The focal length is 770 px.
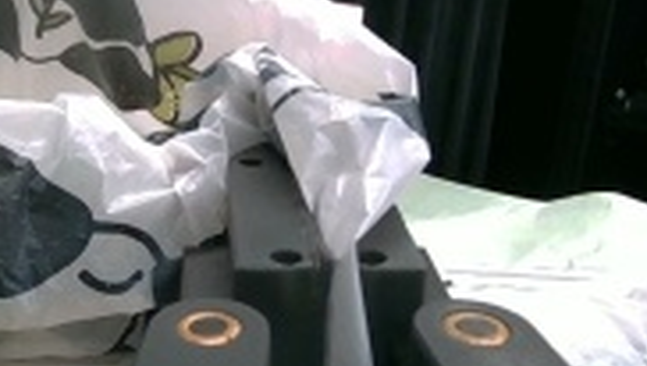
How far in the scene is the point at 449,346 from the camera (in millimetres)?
73

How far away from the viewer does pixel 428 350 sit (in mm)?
73

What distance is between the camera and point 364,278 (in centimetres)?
8.6

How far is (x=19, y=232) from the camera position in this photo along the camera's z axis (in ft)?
0.296

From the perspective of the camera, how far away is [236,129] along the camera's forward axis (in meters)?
0.117

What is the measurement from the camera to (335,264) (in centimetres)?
8.6

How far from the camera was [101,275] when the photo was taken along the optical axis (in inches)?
3.69
